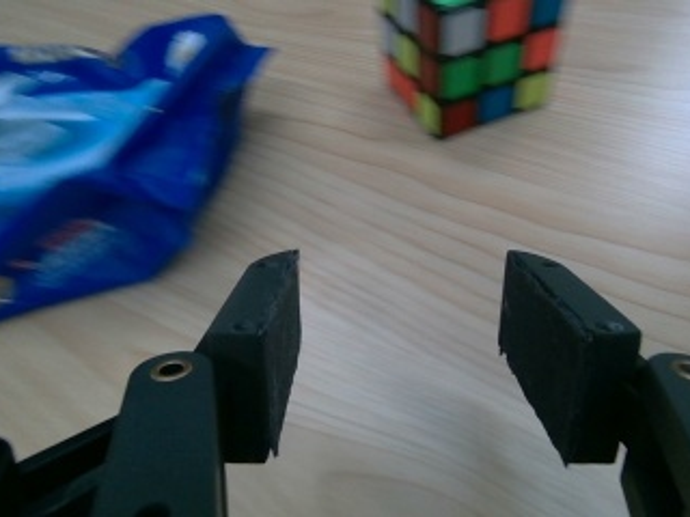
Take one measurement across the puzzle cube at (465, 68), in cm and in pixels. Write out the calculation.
Actual span ≈ 7.1 cm
Edges: (387, 68), (550, 68)
Span in pixels = 550 - 387 = 163 px
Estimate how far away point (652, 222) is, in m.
0.17
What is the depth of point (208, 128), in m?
0.19
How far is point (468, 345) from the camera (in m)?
0.14
